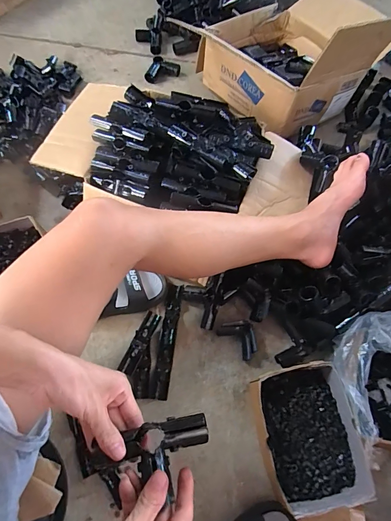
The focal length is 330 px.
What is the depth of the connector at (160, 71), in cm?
98.0
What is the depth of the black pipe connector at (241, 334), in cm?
68.1
